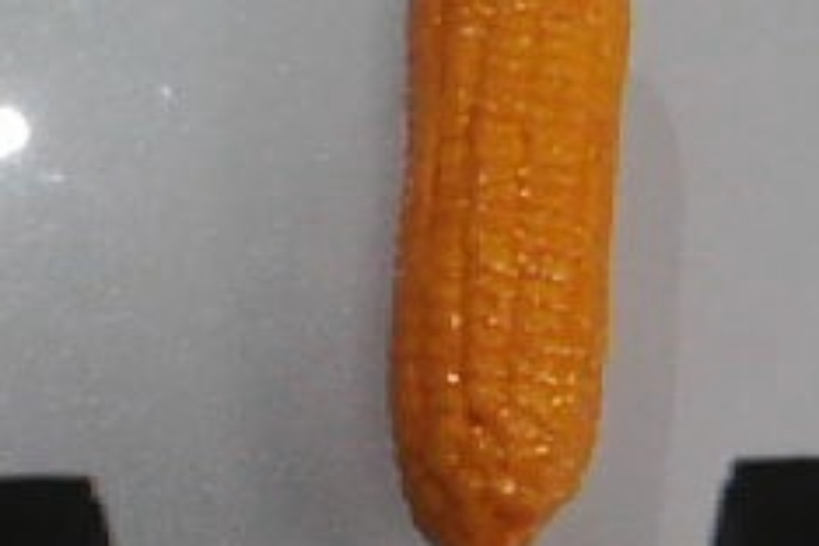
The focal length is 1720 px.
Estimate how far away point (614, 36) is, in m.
0.327
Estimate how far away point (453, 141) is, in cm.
31.3
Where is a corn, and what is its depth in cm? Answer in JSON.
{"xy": [519, 12], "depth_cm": 32.2}
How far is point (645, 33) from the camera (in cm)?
37.2
